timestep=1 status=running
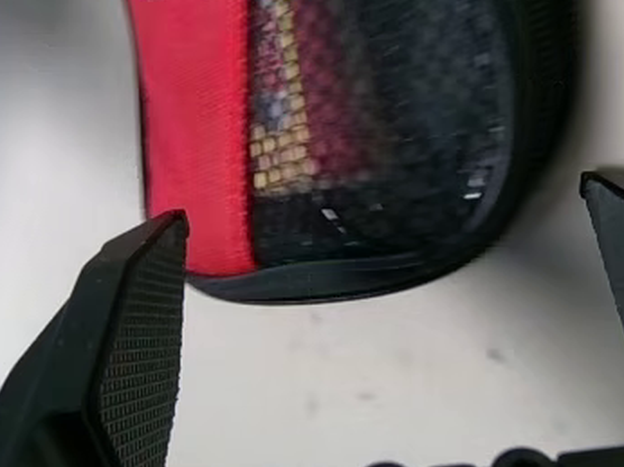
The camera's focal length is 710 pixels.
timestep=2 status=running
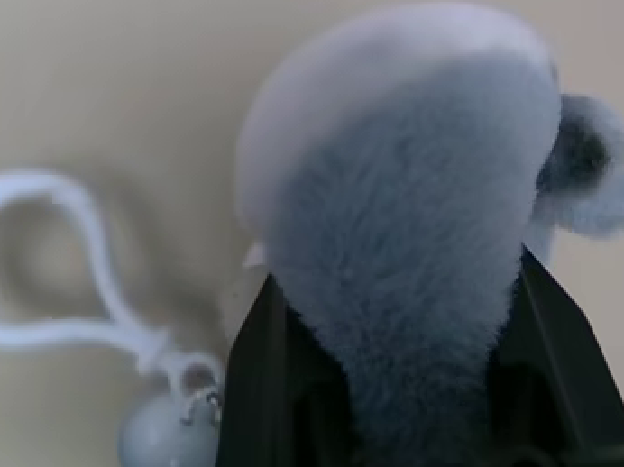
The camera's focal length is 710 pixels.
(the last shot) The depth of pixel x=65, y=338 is 5.6 inches.
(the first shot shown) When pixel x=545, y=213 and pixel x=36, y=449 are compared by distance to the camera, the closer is pixel x=36, y=449.
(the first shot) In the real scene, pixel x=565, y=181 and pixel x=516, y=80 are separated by 1.1 inches, point to point.
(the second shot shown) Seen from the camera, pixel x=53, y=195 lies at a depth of 5.5 inches.
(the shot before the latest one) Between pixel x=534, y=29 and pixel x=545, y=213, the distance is 1.7 inches.
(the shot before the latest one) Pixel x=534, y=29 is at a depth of 5.1 inches.
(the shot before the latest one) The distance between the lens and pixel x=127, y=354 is 3.7 inches.
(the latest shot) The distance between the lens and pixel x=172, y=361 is 5.9 inches.
